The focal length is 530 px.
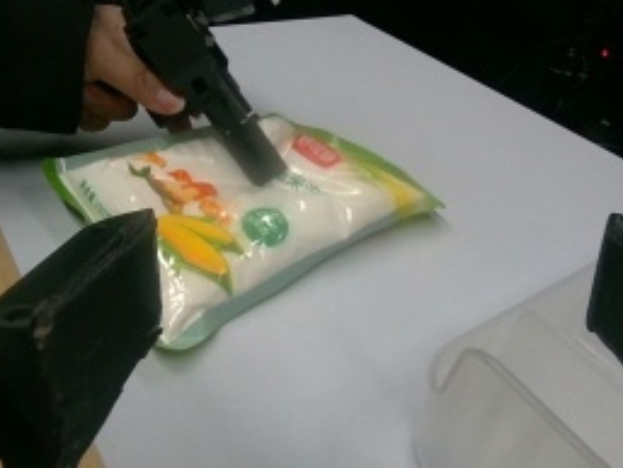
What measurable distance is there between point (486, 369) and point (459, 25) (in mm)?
1576

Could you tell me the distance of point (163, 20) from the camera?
289mm

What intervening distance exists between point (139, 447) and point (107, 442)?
0.51 inches

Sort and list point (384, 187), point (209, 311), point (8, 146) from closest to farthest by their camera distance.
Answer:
point (209, 311) < point (384, 187) < point (8, 146)

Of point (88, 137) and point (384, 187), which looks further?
point (88, 137)

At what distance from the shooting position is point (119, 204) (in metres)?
0.30

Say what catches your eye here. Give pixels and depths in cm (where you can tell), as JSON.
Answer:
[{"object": "clear tray", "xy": [558, 408]}, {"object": "bag", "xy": [258, 241], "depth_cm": 28.4}]

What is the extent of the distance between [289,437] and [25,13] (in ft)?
0.88

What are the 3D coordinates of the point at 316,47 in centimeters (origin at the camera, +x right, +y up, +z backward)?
(0.6, 22.1, -61.4)

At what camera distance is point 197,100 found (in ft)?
0.98

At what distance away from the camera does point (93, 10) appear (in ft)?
1.01

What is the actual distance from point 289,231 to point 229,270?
43 millimetres

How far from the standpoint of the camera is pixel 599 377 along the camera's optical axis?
0.20 m

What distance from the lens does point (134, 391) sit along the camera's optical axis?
23.8 cm

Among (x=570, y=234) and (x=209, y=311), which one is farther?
(x=570, y=234)

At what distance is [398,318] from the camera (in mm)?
293

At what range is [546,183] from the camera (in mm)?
435

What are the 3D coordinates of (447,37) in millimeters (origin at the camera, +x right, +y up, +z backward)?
(412, 596, -1566)
